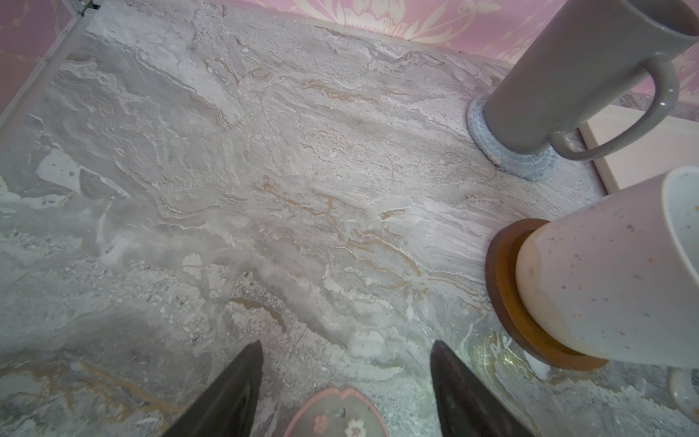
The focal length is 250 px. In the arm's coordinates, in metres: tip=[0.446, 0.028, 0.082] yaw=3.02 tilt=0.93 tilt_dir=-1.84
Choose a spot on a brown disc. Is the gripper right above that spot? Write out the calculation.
Brown disc: at (507, 288)
Where the gripper would land: (323, 350)
Gap right in the picture: about 0.136 m
Gap up in the picture: about 0.037 m
Picture right, in the arm's axes = (cos(yaw), sin(yaw)) = (cos(3.02), sin(3.02)) = (-0.993, 0.121)
Picture up, in the arm's axes = (-sin(yaw), cos(yaw)) = (-0.121, -0.993)
Move = gap right * picture right + gap up * picture up = 0.136 * (-0.993, 0.121) + 0.037 * (-0.121, -0.993) = (-0.140, -0.020) m
Goal = tip + move = (0.446, 0.028) + (-0.140, -0.020) = (0.306, 0.008) m
Distance to move = sqrt((-0.140)^2 + (-0.020)^2) = 0.141 m
Lined up (within 0.02 m)? 0.141 >= 0.02, so no
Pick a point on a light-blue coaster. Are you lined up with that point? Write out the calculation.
Light-blue coaster: at (530, 166)
Where the gripper would land: (323, 350)
Gap right in the picture: about 0.203 m
Gap up in the picture: about 0.151 m
Picture right, in the arm's axes = (cos(yaw), sin(yaw)) = (cos(3.02), sin(3.02)) = (-0.993, 0.121)
Picture up, in the arm's axes = (-sin(yaw), cos(yaw)) = (-0.121, -0.993)
Move = gap right * picture right + gap up * picture up = 0.203 * (-0.993, 0.121) + 0.151 * (-0.121, -0.993) = (-0.220, -0.125) m
Goal = tip + move = (0.446, 0.028) + (-0.220, -0.125) = (0.226, -0.097) m
Distance to move = sqrt((-0.220)^2 + (-0.125)^2) = 0.253 m
Lined up (within 0.02 m)? 0.253 >= 0.02, so no
